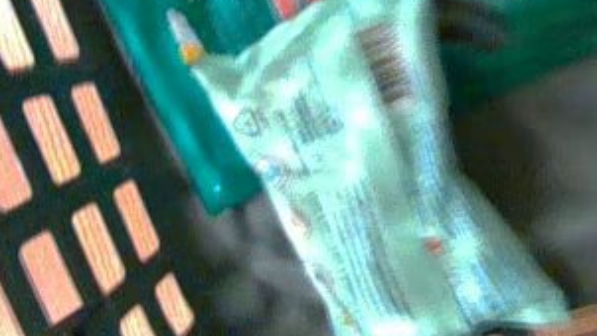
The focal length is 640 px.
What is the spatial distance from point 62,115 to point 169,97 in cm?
3.5

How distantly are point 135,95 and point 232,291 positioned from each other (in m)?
0.08

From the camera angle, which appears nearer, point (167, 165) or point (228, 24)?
point (228, 24)

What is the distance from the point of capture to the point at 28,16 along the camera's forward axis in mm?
202

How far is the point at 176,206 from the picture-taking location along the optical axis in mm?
240

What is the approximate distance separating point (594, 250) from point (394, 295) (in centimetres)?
7.9

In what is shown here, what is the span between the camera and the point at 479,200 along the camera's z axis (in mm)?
203

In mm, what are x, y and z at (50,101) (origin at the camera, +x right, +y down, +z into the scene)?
(-73, -20, 201)

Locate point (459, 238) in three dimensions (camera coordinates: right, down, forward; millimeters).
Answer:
(51, 22, 201)

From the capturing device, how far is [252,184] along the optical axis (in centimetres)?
23.2

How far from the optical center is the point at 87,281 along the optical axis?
0.20 meters

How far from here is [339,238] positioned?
201 millimetres

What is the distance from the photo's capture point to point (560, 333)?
8.19 inches

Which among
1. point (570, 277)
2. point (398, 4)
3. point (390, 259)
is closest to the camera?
point (398, 4)

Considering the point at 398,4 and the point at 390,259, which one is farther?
the point at 390,259

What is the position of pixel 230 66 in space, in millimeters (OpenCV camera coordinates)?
(-21, -32, 205)

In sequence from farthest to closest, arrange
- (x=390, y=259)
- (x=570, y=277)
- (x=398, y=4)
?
(x=570, y=277) > (x=390, y=259) > (x=398, y=4)

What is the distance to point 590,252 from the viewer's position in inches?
8.83

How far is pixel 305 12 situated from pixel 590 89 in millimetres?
102

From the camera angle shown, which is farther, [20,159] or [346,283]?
[346,283]

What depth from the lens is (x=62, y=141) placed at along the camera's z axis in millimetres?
202

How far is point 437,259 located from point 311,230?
41mm

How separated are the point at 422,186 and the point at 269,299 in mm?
83
